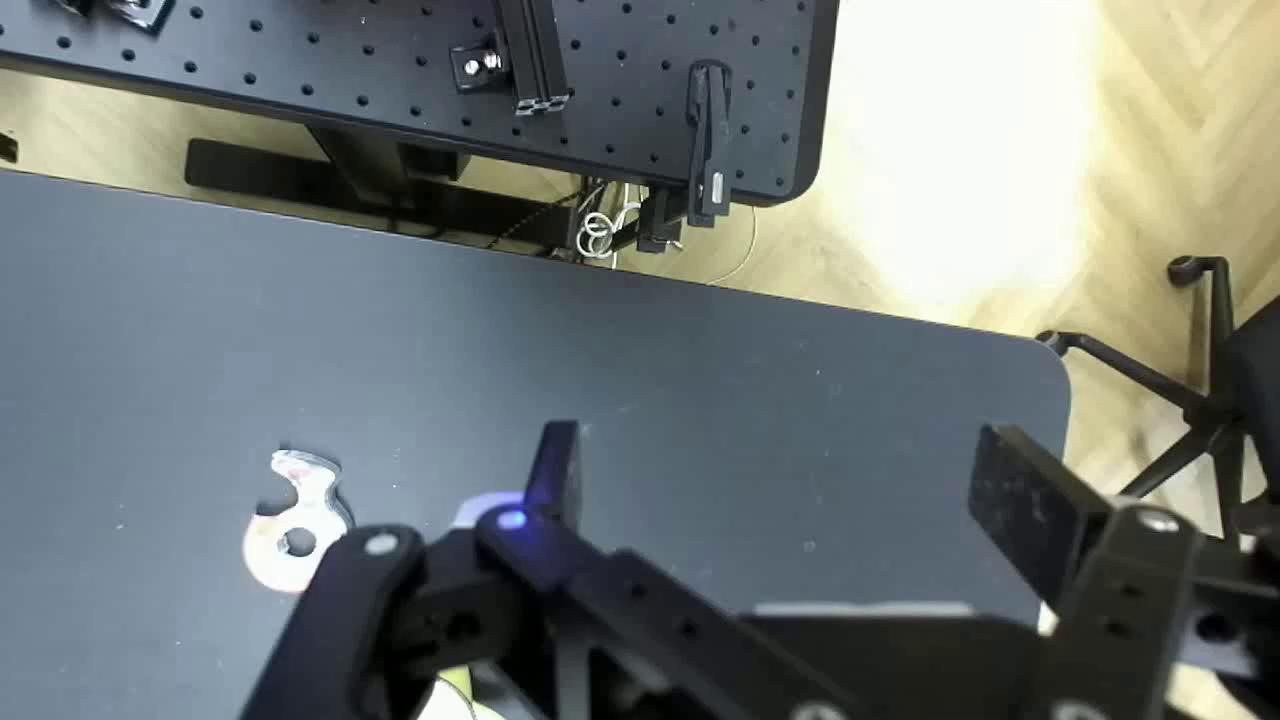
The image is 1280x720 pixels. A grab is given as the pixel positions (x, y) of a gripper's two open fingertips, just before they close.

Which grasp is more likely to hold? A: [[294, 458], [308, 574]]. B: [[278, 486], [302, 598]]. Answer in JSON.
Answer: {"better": "B", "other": "finger_hits_object"}

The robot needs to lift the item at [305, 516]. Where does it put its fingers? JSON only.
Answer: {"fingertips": [[238, 501], [361, 531]]}

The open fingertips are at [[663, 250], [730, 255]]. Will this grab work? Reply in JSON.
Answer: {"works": false, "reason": "misses"}

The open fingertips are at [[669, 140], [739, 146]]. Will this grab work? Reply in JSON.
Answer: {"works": true}

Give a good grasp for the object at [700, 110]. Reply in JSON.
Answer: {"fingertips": [[676, 139], [733, 148]]}

